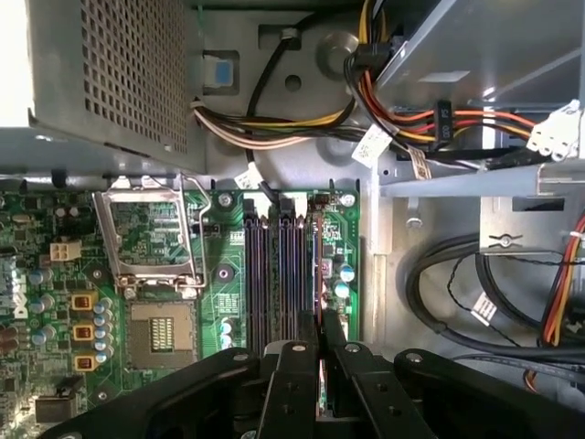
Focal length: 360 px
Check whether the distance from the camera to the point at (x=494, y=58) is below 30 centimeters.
Yes.

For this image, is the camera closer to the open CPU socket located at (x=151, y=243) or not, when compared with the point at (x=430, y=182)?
No.

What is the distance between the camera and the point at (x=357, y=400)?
Around 8.6 centimeters.

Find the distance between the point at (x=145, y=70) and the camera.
Looks like 12.6 centimeters.

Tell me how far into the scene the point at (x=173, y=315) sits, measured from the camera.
The point at (x=173, y=315) sits about 21.5 centimeters away.

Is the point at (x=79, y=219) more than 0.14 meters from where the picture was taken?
Yes.

